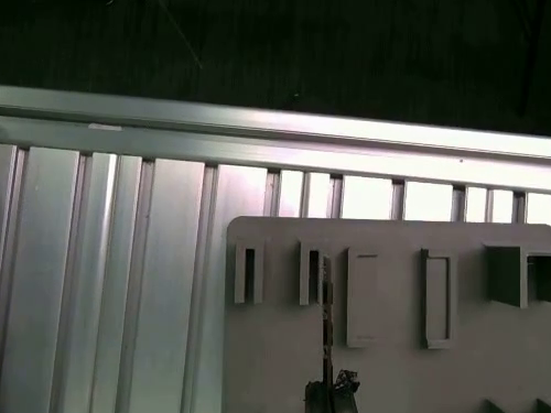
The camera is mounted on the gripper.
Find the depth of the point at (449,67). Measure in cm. 108.4 cm.
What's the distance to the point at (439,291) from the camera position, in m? 0.251 m.
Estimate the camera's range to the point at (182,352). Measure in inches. 10.5 in.
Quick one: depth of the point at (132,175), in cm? 27.7 cm.
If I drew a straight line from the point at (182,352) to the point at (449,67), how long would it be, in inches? 41.5 in.
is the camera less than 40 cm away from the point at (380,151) Yep.
